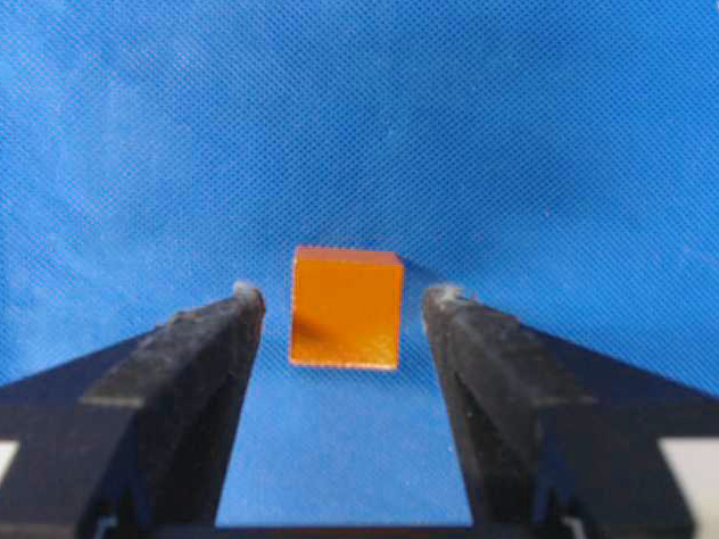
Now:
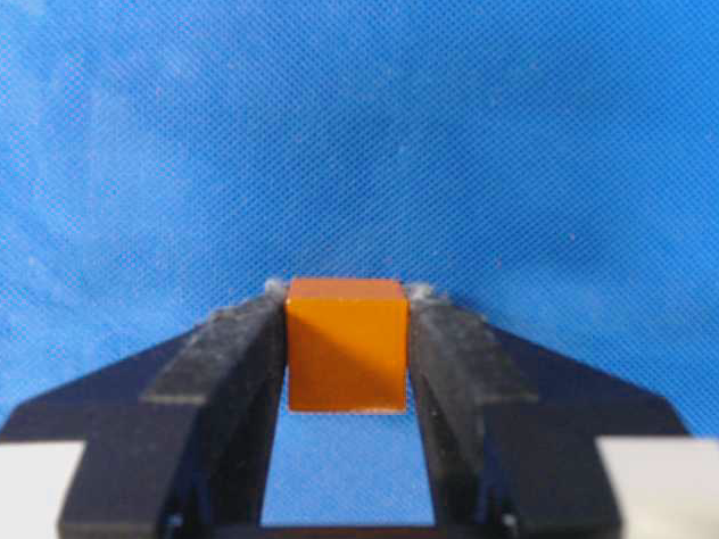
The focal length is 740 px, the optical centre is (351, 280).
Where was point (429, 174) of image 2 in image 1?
[416, 156]
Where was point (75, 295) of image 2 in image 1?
[93, 267]
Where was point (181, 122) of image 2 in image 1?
[189, 108]
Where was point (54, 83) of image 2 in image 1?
[73, 73]
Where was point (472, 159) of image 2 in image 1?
[455, 142]
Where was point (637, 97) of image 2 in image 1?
[606, 85]
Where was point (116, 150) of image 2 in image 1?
[130, 134]
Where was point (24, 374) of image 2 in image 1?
[45, 340]
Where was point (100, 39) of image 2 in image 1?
[116, 33]
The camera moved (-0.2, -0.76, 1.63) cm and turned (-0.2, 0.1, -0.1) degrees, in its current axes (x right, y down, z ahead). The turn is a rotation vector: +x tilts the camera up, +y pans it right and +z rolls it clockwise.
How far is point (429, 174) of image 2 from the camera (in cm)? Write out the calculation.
In image 1: (416, 156)
Lens distortion: small
With the camera's turn undone = (416, 156) rotated by (0.2, -0.1, 0.1) degrees = (415, 153)
Disparity in y = 153 − 174 = -21 px
Pixels from centre = 153 − 280 = -127 px
Depth = (focal length × move down − pixels from centre × move ahead) ÷ disparity = (740 × (-0.76) − (-127) × 1.63) ÷ (-21) = (-562.4 − (-207.01)) ÷ (-21) = -355.39 ÷ (-21) = 16.9 cm
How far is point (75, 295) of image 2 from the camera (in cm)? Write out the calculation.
In image 1: (93, 267)
Lens distortion: small
With the camera's turn undone = (93, 267) rotated by (0.2, -0.1, 0.1) degrees = (92, 264)
Disparity in y = 264 − 295 = -31 px
Pixels from centre = 264 − 280 = -16 px
Depth = (focal length × move down − pixels from centre × move ahead) ÷ disparity = (740 × (-0.76) − (-16) × 1.63) ÷ (-31) = (-562.4 − (-26.08)) ÷ (-31) = -536.32 ÷ (-31) = 17.3 cm
